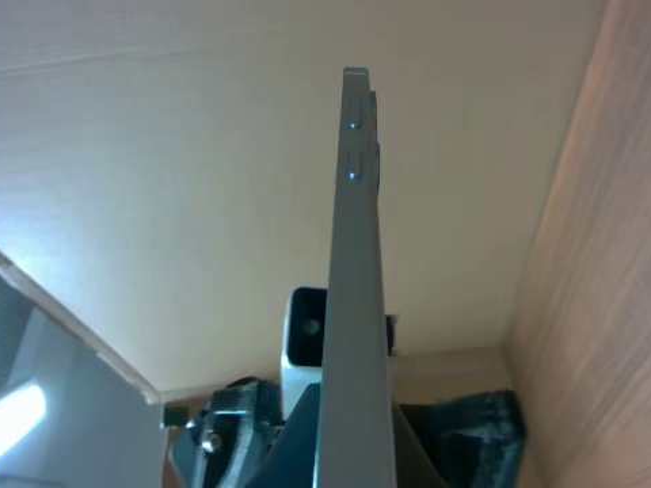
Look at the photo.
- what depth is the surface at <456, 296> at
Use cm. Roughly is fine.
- Roughly 76 cm
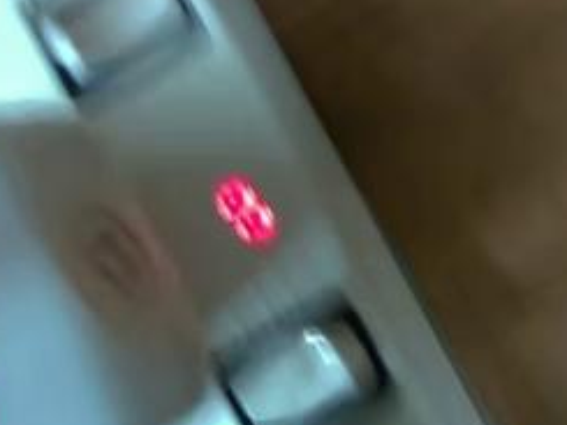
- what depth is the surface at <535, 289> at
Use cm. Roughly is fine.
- Roughly 11 cm
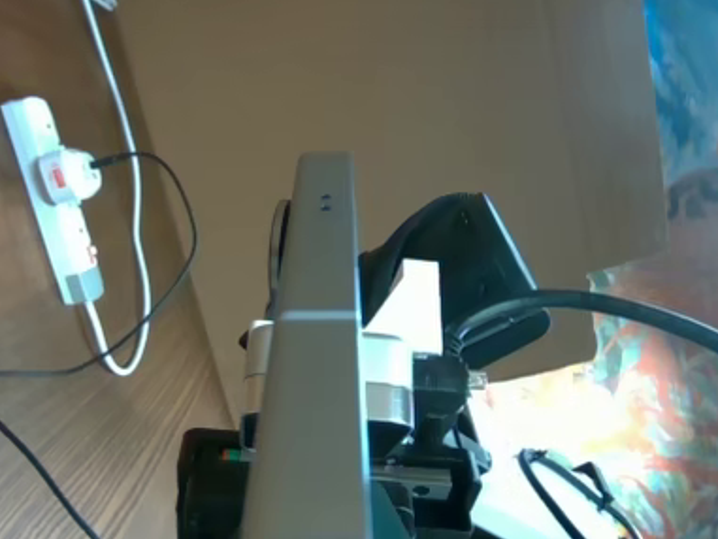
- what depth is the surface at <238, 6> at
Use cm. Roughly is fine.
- Roughly 91 cm
